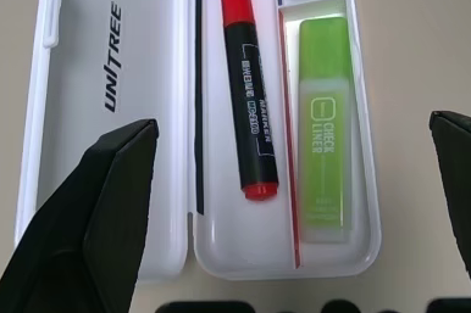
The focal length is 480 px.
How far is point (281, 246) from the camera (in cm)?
22.4
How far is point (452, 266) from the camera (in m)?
0.20
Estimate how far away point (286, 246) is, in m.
0.22
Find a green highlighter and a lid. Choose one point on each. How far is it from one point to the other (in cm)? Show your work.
Green highlighter: at (323, 61), depth: about 23.7 cm
Lid: at (112, 57), depth: about 21.6 cm
Gap in the image plane: about 9.8 cm
Depth gap = 23.7 - 21.6 = 2.1 cm
Total distance = sqrt(gap in the image plane^2 + depth gap^2) = sqrt(9.8^2 + 2.1^2) = 10.0 cm
